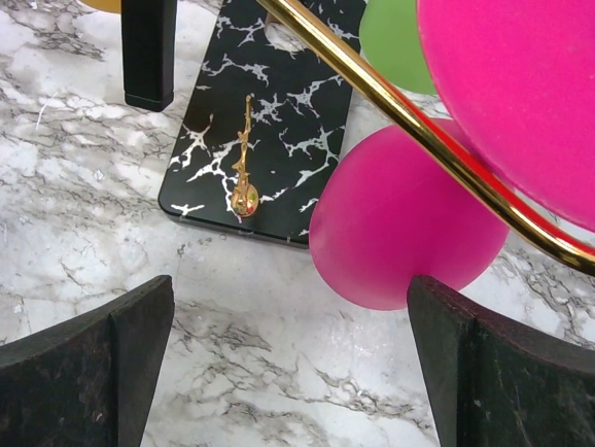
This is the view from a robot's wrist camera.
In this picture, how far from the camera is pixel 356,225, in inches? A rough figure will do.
Its depth is about 6 in.
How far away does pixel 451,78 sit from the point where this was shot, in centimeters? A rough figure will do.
About 9 cm from the camera.
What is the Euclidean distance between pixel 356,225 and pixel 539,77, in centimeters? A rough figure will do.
It's about 9 cm.
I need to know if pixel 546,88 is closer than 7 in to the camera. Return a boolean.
true
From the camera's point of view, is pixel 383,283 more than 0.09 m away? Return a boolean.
true
